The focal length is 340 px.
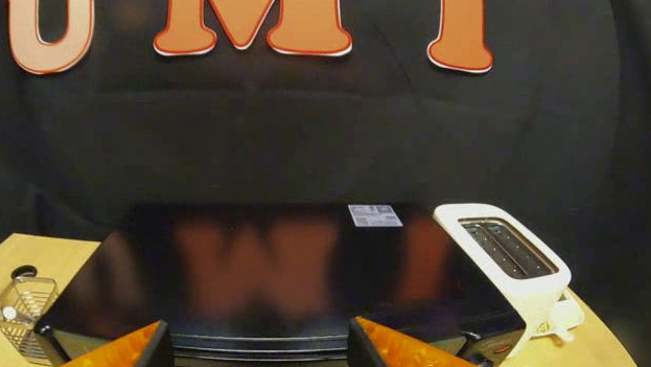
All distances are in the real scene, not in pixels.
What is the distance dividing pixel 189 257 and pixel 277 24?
471 mm

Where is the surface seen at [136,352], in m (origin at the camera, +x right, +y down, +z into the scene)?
(-0.069, 0.076, 0.101)

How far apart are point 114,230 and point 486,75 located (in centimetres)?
68.2

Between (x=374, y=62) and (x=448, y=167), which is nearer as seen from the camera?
(x=374, y=62)

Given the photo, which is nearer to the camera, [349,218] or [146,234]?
[146,234]

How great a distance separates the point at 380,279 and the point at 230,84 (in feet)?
1.532

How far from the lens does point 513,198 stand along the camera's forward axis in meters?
0.714

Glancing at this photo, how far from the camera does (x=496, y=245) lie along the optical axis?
0.358 meters

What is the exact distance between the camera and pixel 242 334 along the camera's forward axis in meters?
0.170

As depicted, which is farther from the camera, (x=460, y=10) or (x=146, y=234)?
(x=460, y=10)

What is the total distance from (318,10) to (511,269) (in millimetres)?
521

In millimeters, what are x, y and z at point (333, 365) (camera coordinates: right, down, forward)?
(10, 113, 162)

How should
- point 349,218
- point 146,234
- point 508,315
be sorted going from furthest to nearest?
point 349,218, point 146,234, point 508,315

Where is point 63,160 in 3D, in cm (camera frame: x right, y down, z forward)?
(-55.2, -6.0, 57.2)

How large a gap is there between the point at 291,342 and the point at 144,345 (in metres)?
0.085

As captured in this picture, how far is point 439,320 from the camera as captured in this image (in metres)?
0.191

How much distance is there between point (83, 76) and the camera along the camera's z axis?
50.6 centimetres

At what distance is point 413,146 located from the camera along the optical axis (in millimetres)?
638

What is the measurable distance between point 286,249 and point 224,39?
0.450 m

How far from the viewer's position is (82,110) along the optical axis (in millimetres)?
534

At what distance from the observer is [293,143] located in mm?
607

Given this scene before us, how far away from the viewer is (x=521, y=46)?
1.901 ft

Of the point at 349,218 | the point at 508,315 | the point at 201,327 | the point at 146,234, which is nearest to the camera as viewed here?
the point at 201,327
